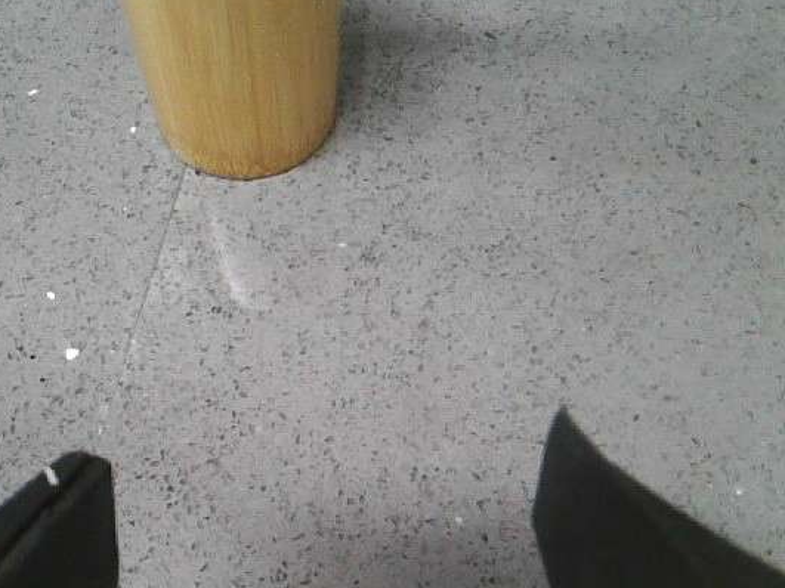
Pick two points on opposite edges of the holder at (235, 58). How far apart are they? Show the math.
Physical size ≈ 7.5 cm
Opposite edges: (144, 70), (337, 70)
Apparent size = 337 − 144 = 193 px
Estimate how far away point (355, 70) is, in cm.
33.9
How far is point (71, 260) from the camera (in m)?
0.294
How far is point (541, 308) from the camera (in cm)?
28.1
